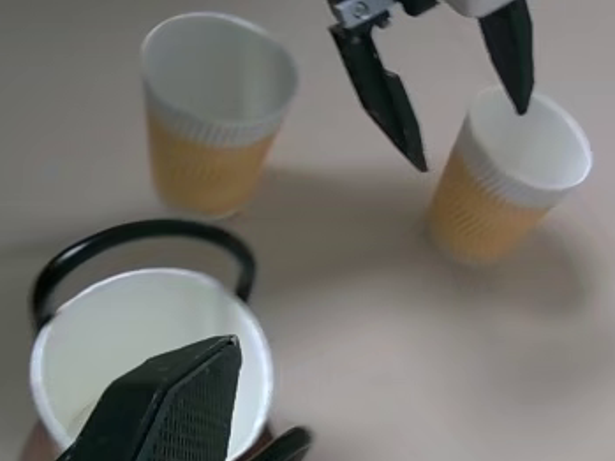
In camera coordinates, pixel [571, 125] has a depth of 360 millimetres.
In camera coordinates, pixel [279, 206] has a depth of 391 millimetres.
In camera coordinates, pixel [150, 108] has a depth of 321 millimetres.
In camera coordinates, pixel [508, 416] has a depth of 345 millimetres.
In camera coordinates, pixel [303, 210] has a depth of 393 millimetres.
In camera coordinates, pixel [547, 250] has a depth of 419 millimetres.
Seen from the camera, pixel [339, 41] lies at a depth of 285 millimetres.
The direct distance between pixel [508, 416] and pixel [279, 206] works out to 165 millimetres.
